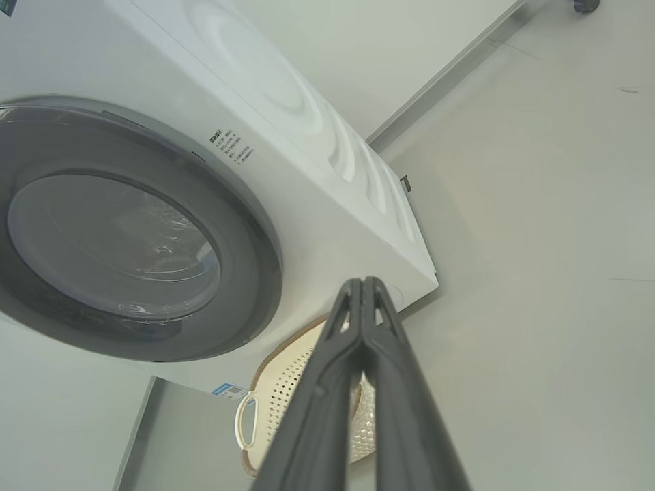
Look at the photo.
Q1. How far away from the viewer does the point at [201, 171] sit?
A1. 39.1cm

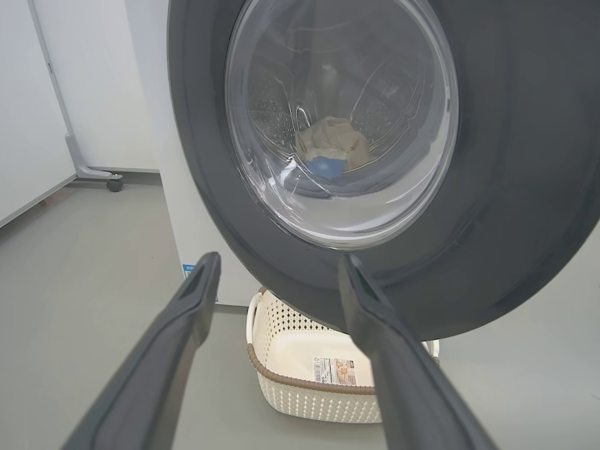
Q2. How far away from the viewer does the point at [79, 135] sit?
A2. 104.8cm

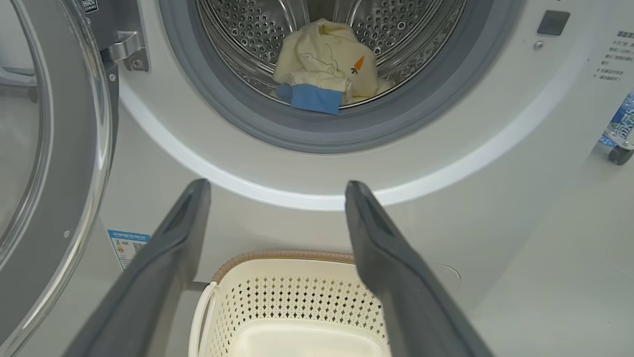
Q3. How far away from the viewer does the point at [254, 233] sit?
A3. 47.3cm

